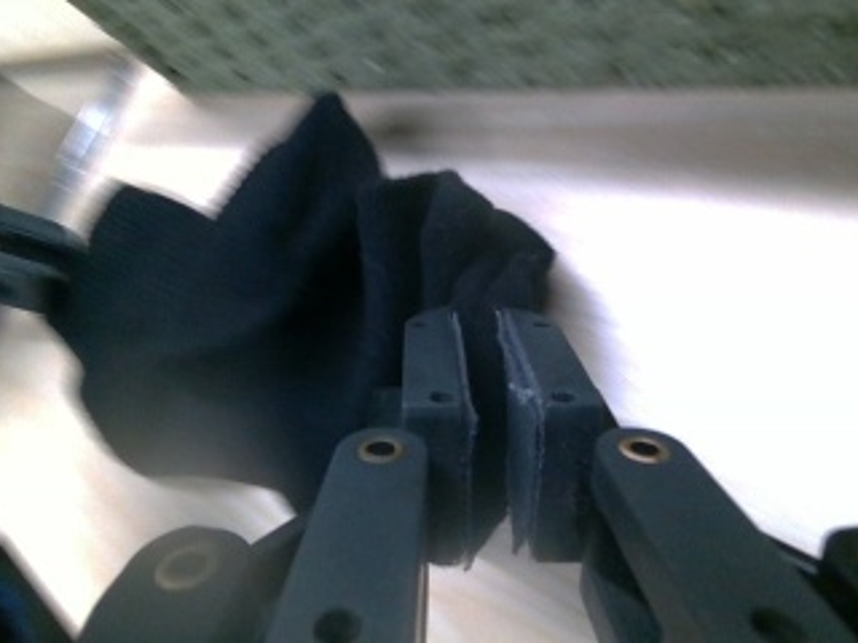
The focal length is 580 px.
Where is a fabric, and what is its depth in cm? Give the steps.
Pixel: (231, 317)
Edge pixels: (264, 484), (338, 100)
Size in pixels = √((338 - 264)² + (484 - 100)²) = 391 px
Physical size ≈ 11.2 cm
Distance = focal length × physical size / size in pixels = 580 × 11.2 / 391 = 16.6 cm
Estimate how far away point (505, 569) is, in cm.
12.1
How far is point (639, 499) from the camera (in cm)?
6.0
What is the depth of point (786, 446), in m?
0.104
